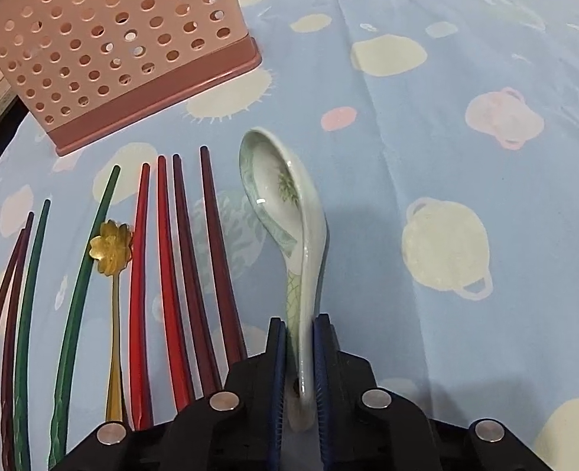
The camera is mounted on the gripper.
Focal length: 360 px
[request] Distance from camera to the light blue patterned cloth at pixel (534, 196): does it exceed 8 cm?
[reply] yes
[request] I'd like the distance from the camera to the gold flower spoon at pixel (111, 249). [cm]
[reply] 16.4 cm
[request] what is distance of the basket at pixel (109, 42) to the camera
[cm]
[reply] 20.0 cm
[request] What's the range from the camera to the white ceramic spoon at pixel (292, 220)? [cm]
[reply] 14.5 cm
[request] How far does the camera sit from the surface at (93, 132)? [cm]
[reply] 24.8 cm
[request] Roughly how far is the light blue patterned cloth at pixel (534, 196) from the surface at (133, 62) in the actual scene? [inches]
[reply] 9.8 in
